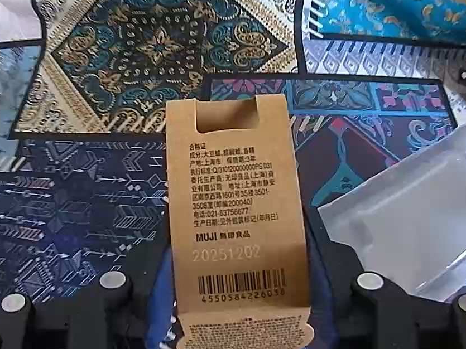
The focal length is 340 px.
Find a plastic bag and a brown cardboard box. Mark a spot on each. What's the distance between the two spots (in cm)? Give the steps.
Plastic bag: at (414, 211), depth ≈ 13.5 cm
Brown cardboard box: at (239, 217), depth ≈ 9.2 cm
Difference across the image ≈ 7.7 cm
Depth difference = 13.5 - 9.2 = 4.3 cm
Distance = sqrt(difference across the image^2 + depth difference^2) = sqrt(7.7^2 + 4.3^2) = 8.8 cm
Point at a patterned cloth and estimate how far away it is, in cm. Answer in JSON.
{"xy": [63, 217], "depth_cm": 20.0}
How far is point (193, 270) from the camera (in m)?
0.090
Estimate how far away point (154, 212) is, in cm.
20.4
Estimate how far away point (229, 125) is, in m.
0.106
